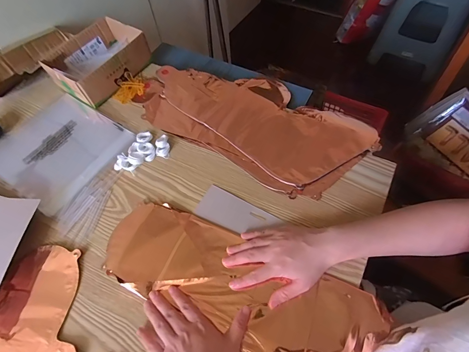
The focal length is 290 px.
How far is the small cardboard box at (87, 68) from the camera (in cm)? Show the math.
Endpoints: (65, 91), (138, 29)
Real size ≈ 20.5 cm
Apparent size = sqrt((138 - 65)^2 + (91 - 29)^2) = 96 px
Depth = focal length * real size / apparent size = 290 * 20.5 / 96 = 61.9 cm
